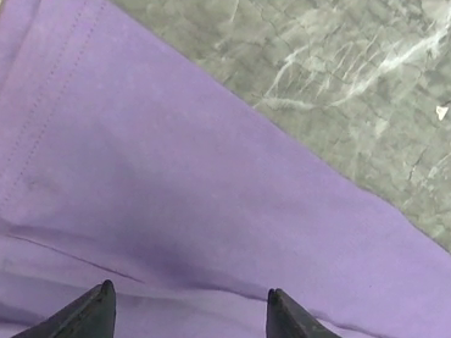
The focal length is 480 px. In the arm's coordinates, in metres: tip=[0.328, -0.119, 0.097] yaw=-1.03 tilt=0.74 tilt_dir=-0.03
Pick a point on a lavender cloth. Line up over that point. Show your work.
Lavender cloth: pixel (93, 159)
Spot straight below the gripper: (117, 234)
Gap right in the image ≈ -0.009 m
Gap up in the image ≈ 0.035 m
Image right, in the arm's axes = (cos(yaw), sin(yaw)) = (cos(-1.03), sin(-1.03)) = (0.515, -0.857)
Image up, in the arm's axes = (-sin(yaw), cos(yaw)) = (0.857, 0.515)
Move = gap right * image right + gap up * image up = -0.009 * (0.515, -0.857) + 0.035 * (0.857, 0.515) = (0.025, 0.026) m
New position = tip + move = (0.328, -0.119) + (0.025, 0.026) = (0.353, -0.093) m
Length of the move = sqrt(0.025^2 + 0.026^2) = 0.036 m
Already lined up (within 0.02 m)? 0.036 >= 0.02, so no
